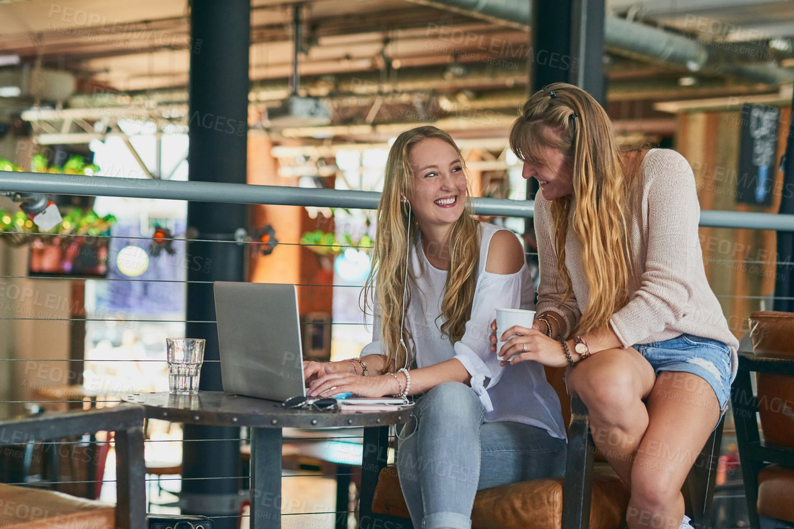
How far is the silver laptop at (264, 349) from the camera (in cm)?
235.2
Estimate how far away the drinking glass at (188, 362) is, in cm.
249.3
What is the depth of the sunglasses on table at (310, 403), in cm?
225.4
